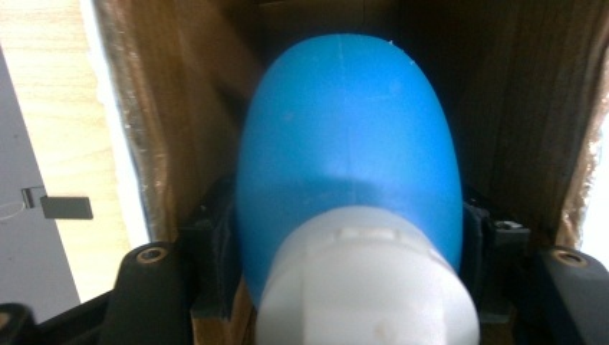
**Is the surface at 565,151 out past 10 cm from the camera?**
no

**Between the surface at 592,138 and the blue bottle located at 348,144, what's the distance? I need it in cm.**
approx. 4.9 cm

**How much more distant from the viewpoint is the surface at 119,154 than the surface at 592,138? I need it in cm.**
approx. 18.9 cm

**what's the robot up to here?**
Gripping an item in a box

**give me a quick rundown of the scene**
Black gripper fingers are on either side of a rounded blue object with a white cap-like end, inside an open brown box. A light wood-grain surface and a patch of grey show outside the box on the left. The view is a bit blurry, especially close to the camera.

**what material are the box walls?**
They look like brown corrugated cardboard.

